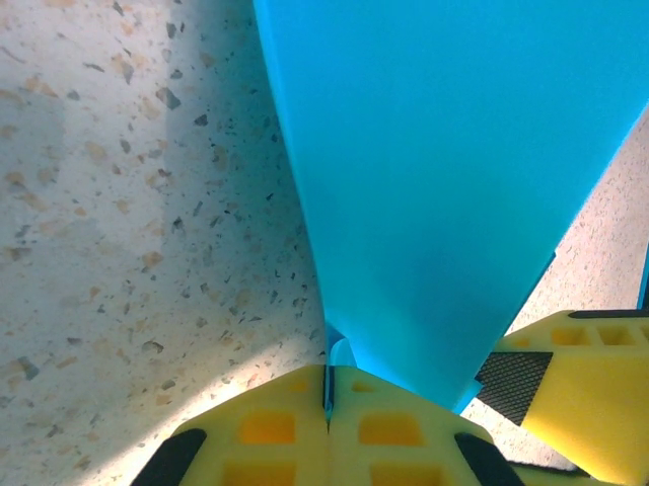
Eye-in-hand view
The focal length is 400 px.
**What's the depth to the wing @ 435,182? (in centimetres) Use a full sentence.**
The distance between the lens and the wing @ 435,182 is 8.2cm.

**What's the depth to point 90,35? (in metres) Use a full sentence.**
Along the camera's viewing axis, point 90,35 is 0.067m out.

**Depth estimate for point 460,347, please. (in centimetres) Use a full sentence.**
The depth of point 460,347 is 9.8cm.

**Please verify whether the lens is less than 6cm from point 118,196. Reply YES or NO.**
NO

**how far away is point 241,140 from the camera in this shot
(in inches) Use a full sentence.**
The z-distance from the camera to point 241,140 is 3.5in.

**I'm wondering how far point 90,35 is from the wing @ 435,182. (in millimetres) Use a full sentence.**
As the crow flies, the wing @ 435,182 to point 90,35 is 69mm.

